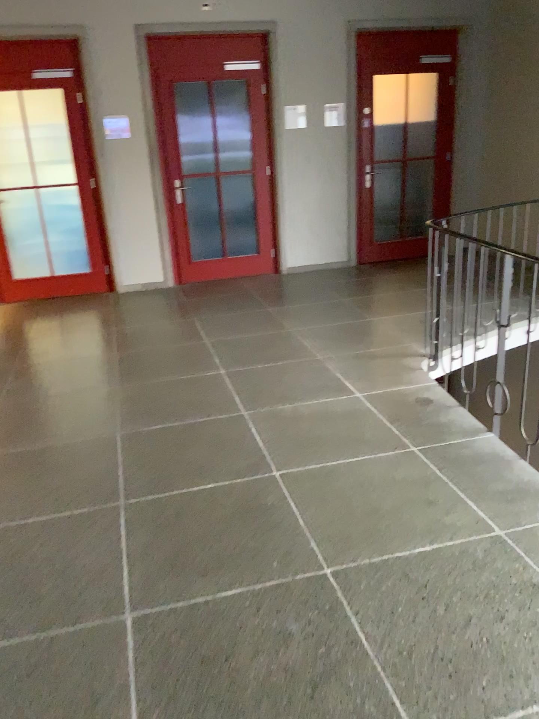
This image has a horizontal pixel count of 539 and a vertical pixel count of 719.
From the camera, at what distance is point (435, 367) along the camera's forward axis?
3.58m

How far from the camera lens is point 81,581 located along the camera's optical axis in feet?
6.91

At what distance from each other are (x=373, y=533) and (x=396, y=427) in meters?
0.92

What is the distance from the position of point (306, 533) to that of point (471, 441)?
109 centimetres

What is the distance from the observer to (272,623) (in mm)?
1877

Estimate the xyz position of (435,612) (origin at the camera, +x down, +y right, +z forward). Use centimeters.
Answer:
(82, 53, 189)

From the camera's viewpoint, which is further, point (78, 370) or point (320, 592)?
point (78, 370)

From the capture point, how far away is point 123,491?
263 centimetres

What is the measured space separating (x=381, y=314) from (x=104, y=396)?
7.92 ft

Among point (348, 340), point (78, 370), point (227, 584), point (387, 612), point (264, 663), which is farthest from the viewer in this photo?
point (348, 340)

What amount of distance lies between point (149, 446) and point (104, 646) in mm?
1265

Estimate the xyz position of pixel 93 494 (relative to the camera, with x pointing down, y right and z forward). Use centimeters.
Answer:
(63, -77, 263)

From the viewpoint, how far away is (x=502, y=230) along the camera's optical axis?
13.5 feet

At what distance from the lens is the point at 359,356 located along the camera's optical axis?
13.3 feet

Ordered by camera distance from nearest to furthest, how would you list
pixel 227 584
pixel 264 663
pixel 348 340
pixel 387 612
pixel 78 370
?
pixel 264 663 → pixel 387 612 → pixel 227 584 → pixel 78 370 → pixel 348 340

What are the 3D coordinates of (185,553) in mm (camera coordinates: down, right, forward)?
(749, -308, 2221)

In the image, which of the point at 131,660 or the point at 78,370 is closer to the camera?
the point at 131,660

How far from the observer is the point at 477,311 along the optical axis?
4.36 metres

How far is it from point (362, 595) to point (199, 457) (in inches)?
45.3

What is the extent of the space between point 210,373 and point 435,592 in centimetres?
224

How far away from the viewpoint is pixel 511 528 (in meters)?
2.26

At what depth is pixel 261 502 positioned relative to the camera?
251cm
